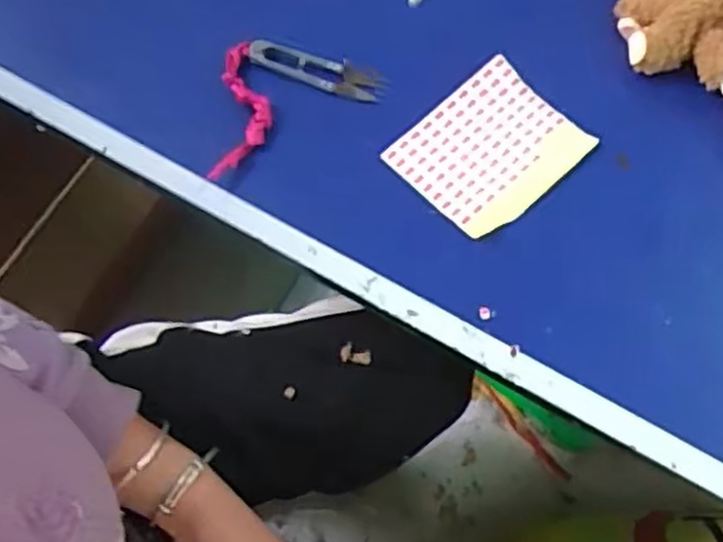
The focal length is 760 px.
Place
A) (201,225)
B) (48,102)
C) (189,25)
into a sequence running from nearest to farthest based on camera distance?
(48,102) → (201,225) → (189,25)

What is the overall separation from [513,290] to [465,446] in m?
0.533

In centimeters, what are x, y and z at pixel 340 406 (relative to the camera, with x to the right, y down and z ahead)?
(-1.5, 9.7, 54.5)

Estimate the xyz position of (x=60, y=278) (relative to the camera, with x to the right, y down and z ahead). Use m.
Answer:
(-0.350, 0.009, 0.886)

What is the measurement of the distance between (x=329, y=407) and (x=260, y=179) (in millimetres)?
170

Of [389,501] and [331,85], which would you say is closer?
[331,85]

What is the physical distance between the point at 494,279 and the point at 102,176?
504 mm

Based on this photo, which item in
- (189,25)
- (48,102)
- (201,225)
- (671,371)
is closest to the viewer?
(671,371)

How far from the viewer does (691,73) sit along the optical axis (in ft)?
1.843

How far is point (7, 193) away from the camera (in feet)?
2.652

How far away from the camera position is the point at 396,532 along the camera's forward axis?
961 millimetres

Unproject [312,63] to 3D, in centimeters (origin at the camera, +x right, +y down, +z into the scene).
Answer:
(-3.6, -15.2, 55.8)

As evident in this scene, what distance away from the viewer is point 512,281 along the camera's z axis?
1.653ft

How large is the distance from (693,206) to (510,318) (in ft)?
0.524

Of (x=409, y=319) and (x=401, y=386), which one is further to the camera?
(x=401, y=386)

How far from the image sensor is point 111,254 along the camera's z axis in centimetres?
88.0

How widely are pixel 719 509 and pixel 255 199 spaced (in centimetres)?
65.8

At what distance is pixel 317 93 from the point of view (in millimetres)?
558

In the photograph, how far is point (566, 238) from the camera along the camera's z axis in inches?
20.39

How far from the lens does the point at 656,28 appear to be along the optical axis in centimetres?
55.3

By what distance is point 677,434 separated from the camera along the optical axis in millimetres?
470

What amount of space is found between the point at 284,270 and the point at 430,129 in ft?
1.224

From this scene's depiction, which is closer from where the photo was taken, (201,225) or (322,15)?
(201,225)
